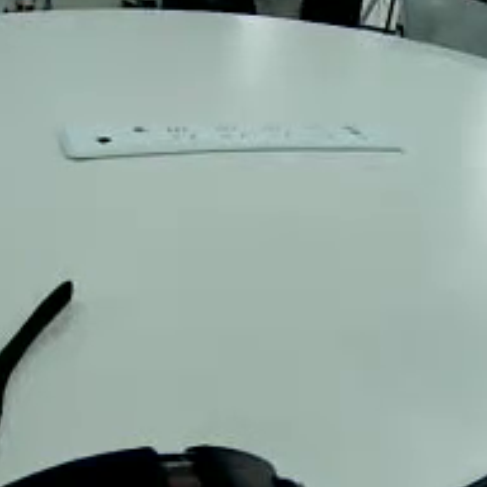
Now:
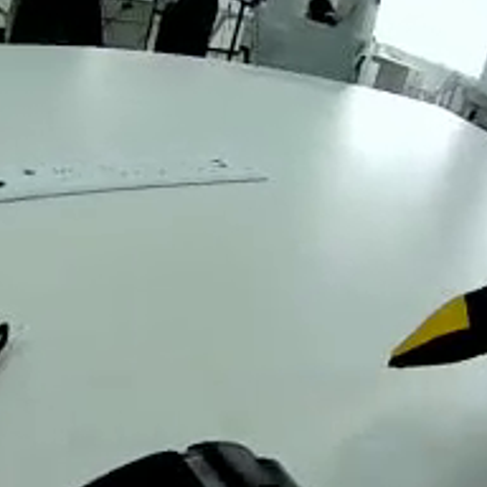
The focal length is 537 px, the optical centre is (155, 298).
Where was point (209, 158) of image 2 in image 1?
[340, 125]
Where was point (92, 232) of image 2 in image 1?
[193, 193]
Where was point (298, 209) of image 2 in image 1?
[428, 184]
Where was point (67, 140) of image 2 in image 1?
[186, 102]
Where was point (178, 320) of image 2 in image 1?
[269, 293]
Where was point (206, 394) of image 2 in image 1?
[282, 379]
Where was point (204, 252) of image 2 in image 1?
[314, 222]
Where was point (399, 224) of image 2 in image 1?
out of view
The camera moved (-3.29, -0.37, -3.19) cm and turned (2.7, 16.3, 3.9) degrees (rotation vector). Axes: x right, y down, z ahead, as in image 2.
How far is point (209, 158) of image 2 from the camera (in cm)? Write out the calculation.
In image 1: (340, 125)
Lens distortion: too large to triangulate
Depth ≈ 54.2 cm
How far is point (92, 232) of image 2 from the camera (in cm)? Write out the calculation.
In image 1: (193, 193)
Lens distortion: small
Without the rotation = (193, 193) rotated by (-2.7, -16.3, -3.9) degrees = (32, 220)
Shift in x = 32 - 92 = -60 px
Pixels from centre = 32 - 155 = -123 px
Depth = (focal length · move right - pixels from centre · move ahead) / shift = (537 · (-3.29) - (-123) · (-3.19)) / (-60) = (-1766.73 - 392.37) / (-60) = -2159.1 / (-60) = 36.0 cm
